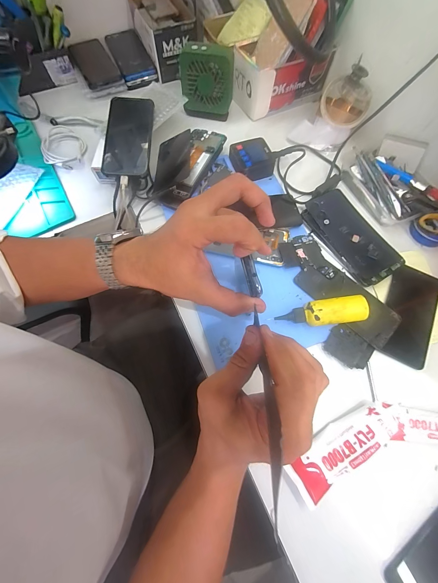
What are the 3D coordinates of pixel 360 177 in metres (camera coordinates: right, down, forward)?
(0.264, -0.212, 0.469)

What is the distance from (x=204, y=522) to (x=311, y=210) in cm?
44.6

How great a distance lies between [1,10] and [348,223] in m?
0.751

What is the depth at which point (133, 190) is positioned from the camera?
451 mm

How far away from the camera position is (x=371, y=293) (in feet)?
1.290

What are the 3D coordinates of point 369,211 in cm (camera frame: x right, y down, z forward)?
(27.3, -14.6, 45.7)

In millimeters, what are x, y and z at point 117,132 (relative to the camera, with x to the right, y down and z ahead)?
(-260, -409, 643)

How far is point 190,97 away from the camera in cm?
50.3

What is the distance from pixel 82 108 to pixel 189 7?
326 mm

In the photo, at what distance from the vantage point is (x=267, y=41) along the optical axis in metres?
0.468

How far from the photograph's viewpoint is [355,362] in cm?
35.2

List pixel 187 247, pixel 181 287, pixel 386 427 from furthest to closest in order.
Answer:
pixel 386 427
pixel 181 287
pixel 187 247

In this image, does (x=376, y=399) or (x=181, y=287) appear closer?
(x=181, y=287)

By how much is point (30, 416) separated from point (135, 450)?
174 mm

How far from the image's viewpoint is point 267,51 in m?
0.468

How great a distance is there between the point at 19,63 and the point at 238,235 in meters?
0.410

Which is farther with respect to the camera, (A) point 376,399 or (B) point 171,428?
(B) point 171,428

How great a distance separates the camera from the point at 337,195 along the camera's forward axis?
0.447 metres

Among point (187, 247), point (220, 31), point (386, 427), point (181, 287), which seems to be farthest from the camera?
point (220, 31)

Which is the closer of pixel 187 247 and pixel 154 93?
pixel 187 247

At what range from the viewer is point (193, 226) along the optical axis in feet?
0.654

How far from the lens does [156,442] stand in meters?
0.453

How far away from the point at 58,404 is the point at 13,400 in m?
0.049
